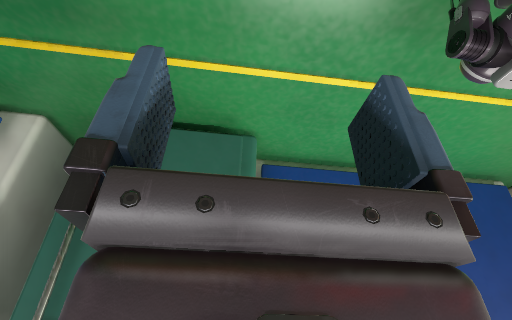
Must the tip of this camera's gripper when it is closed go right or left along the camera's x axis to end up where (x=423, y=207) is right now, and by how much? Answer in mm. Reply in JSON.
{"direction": "right", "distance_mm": 39}

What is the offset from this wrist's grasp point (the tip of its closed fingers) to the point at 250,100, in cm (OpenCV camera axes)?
(-4.6, -39.4, 172.7)

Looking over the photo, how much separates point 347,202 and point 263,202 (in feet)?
0.075

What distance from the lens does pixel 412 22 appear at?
131.0 centimetres

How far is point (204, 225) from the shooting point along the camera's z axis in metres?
0.061

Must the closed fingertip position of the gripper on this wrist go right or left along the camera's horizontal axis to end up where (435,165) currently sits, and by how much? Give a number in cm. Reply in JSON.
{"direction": "right", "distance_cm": 5.5}

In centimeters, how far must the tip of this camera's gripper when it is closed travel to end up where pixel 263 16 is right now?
137.2

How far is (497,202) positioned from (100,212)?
11.392 feet

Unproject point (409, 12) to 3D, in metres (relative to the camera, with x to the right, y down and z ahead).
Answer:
(0.752, -0.723, 1.267)

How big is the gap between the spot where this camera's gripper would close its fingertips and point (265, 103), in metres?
1.791

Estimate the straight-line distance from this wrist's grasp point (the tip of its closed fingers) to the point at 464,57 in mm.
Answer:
1036

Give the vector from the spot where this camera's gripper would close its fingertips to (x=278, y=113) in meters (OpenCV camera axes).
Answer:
(0.165, -0.322, 1.842)

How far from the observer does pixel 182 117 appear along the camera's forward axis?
2053mm

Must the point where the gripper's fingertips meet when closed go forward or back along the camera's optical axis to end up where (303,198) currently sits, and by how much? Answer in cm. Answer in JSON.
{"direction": "back", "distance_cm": 5.9}

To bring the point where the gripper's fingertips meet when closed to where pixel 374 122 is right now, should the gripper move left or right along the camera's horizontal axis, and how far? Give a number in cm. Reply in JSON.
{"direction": "right", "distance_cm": 4.7}

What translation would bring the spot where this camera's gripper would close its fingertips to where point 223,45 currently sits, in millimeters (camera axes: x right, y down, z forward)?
(-191, -617, 1338)

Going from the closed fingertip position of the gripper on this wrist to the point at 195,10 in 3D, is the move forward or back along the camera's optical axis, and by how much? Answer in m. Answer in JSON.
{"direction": "forward", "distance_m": 1.167}

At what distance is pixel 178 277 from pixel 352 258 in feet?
0.136

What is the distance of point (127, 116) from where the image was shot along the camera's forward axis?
8.4cm

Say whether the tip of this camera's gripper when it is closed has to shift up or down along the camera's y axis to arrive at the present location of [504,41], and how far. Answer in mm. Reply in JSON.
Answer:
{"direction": "up", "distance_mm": 332}
